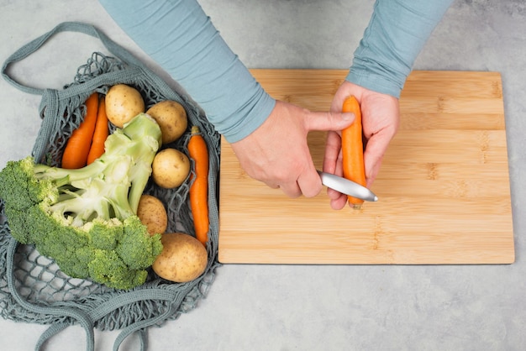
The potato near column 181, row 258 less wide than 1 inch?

No.

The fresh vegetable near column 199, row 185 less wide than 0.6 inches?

No.

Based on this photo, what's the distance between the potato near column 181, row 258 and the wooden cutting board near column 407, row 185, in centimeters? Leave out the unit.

34.0

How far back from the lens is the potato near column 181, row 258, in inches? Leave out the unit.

45.4

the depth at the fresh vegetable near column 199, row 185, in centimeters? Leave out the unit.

121.6

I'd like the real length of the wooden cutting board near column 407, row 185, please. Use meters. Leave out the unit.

0.419

